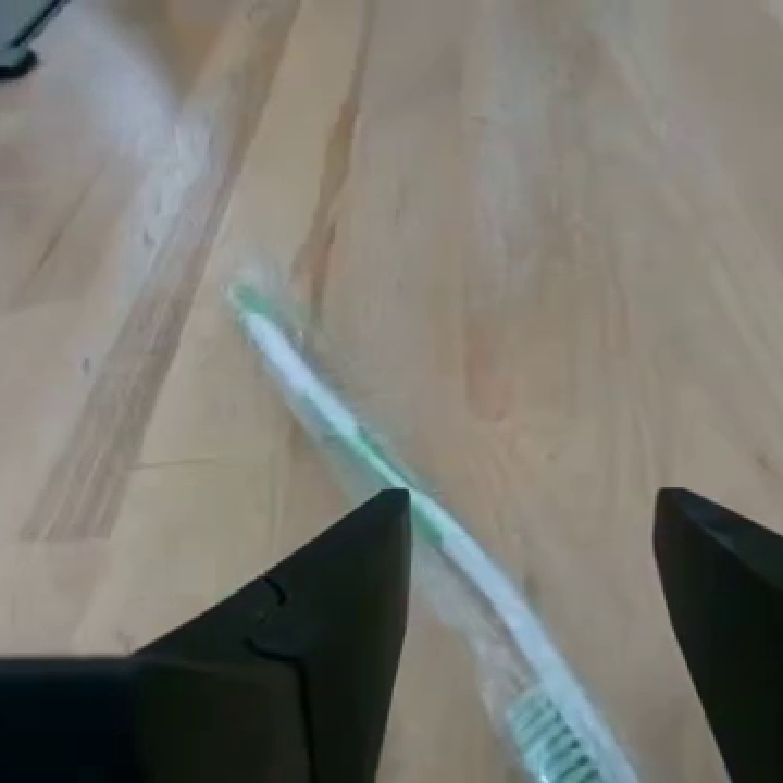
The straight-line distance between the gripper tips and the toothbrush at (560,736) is 53 mm.
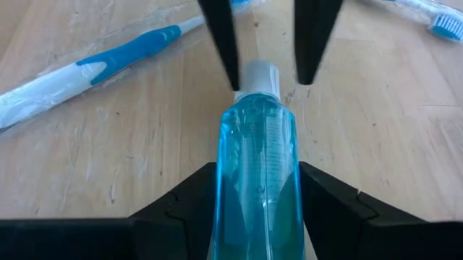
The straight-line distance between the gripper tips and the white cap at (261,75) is 44 mm.
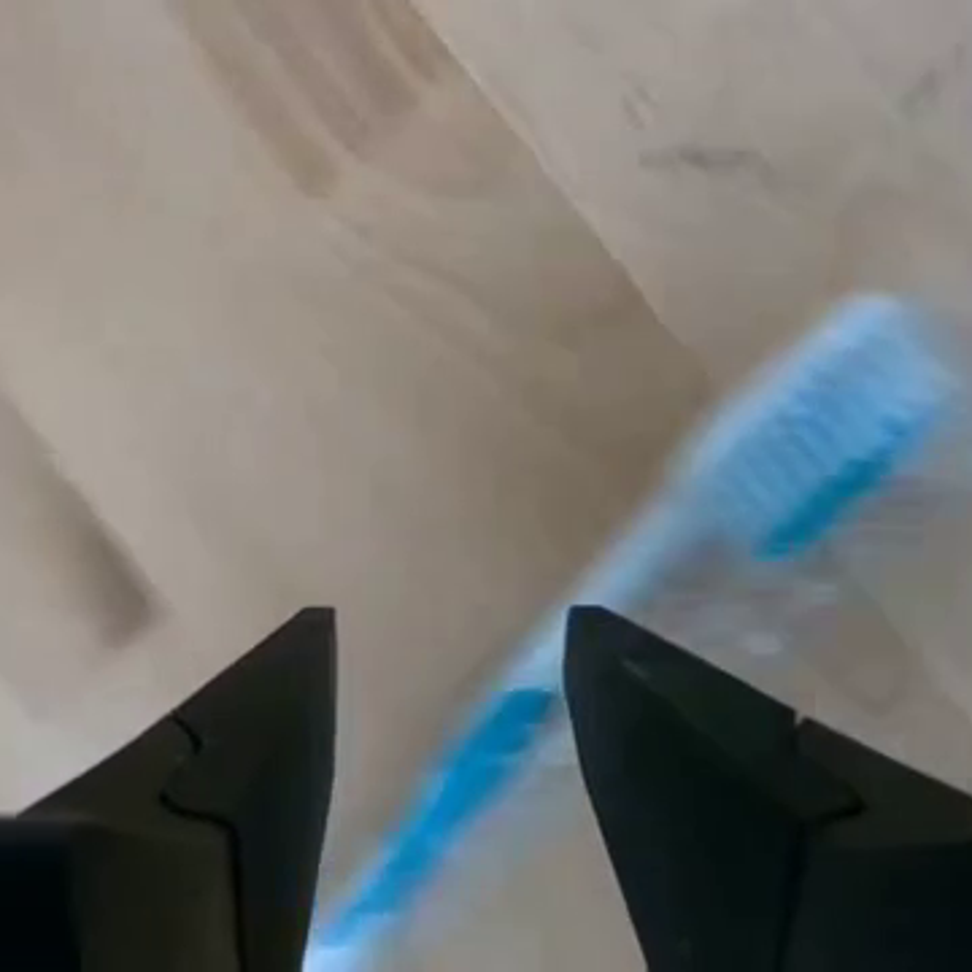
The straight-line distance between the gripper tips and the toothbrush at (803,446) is 50 mm.
